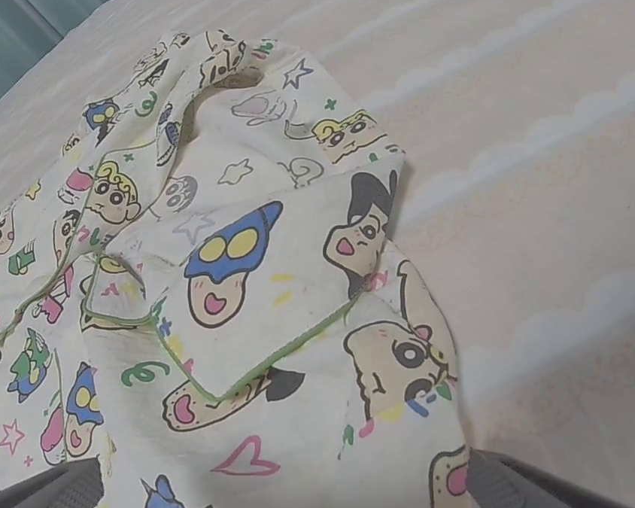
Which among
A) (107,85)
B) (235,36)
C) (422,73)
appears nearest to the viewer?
(422,73)

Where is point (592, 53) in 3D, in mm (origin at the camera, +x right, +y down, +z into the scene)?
(149, -106, 174)

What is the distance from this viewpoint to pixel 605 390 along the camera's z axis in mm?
106

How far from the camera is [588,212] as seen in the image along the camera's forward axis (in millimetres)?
137

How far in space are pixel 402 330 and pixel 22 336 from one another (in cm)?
27.0

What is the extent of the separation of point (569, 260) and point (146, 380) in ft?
0.589

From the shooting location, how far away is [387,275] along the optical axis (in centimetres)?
15.0

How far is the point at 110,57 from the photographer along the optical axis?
532 millimetres

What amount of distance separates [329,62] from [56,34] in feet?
5.053

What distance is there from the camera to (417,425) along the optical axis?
0.360 feet

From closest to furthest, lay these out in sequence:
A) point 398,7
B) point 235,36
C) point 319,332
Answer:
1. point 319,332
2. point 398,7
3. point 235,36

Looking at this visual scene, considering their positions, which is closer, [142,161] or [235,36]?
[142,161]

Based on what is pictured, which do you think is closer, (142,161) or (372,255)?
(372,255)

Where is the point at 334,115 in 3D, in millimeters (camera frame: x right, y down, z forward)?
(10, -78, 214)

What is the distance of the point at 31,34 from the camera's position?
44.71 inches

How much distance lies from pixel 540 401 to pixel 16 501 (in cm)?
14.2

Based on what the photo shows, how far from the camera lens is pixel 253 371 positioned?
13.7cm

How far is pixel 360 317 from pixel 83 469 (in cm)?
10.0

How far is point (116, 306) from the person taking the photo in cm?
18.8

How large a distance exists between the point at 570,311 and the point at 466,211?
5.7 centimetres

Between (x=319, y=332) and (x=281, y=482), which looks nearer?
(x=281, y=482)

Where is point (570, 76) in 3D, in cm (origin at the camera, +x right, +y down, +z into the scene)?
(13.0, -9.0, 17.2)

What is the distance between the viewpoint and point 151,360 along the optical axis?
0.166 meters
